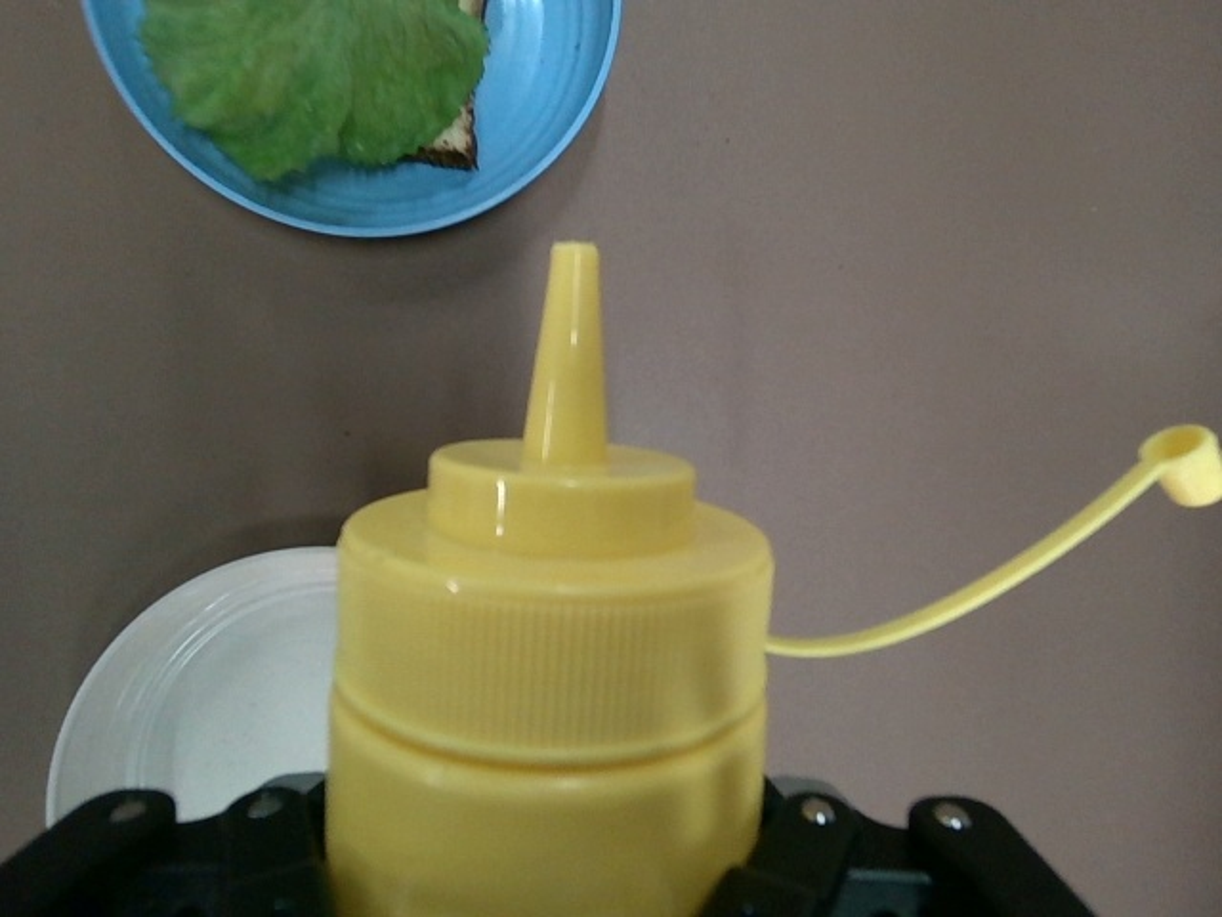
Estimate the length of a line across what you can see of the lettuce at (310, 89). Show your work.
Real span ≈ 11.3 cm
Opposite edges: (167, 89), (474, 89)
Span in the image = 474 - 167 = 307 px
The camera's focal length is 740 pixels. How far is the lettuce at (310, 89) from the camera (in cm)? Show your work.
Depth = focal length · real span / span in the image = 740 · 11.3 / 307 = 27.2 cm
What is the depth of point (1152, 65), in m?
0.347
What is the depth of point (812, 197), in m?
0.328
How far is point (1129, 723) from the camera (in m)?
0.355
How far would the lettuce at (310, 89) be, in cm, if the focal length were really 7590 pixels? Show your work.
Depth = focal length · real span / span in the image = 7590 · 11.3 / 307 = 279.4 cm
